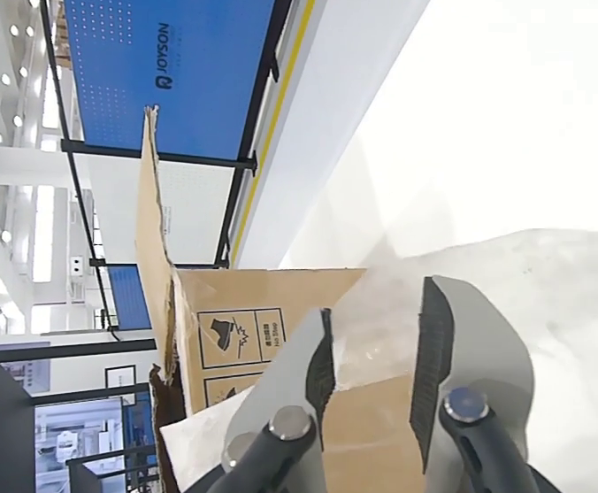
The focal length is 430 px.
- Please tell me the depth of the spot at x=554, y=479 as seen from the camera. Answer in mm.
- 179 mm
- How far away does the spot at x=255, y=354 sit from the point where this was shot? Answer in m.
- 0.242 m
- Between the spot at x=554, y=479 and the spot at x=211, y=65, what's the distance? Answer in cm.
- 205.9 cm
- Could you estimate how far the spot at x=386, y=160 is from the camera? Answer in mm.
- 336 mm
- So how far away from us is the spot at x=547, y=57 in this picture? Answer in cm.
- 18.7 cm
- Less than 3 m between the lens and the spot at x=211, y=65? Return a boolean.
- true
